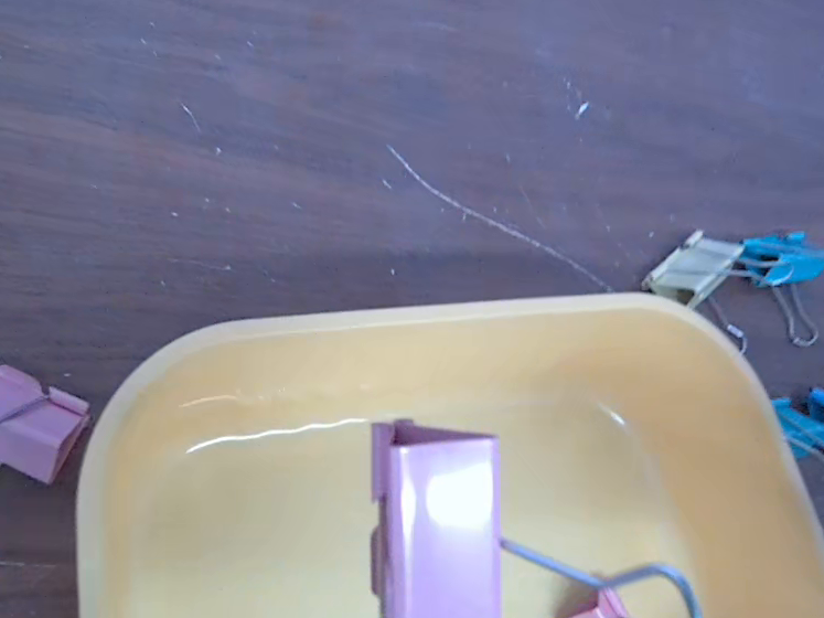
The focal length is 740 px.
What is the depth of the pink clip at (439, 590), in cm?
11.3
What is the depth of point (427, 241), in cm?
34.3
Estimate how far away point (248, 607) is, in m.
0.253
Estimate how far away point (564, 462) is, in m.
0.318
